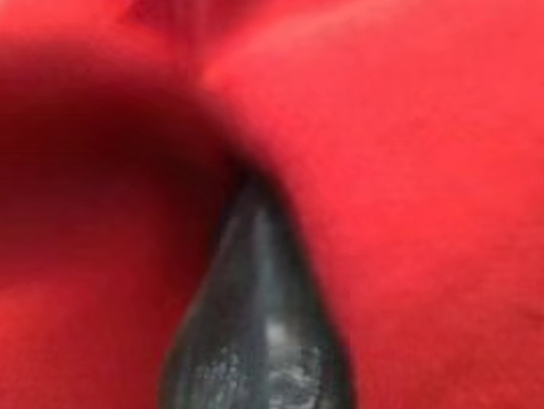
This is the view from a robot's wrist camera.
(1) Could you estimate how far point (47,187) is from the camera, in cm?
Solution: About 8 centimeters from the camera.
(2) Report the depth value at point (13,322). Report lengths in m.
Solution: 0.08 meters.
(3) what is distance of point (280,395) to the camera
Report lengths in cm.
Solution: Point (280,395) sits about 6 centimeters away.
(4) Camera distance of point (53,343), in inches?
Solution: The camera is 3 inches from point (53,343).
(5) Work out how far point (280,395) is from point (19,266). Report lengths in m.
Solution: Straight line: 0.04 meters.
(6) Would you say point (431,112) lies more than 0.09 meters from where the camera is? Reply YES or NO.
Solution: NO
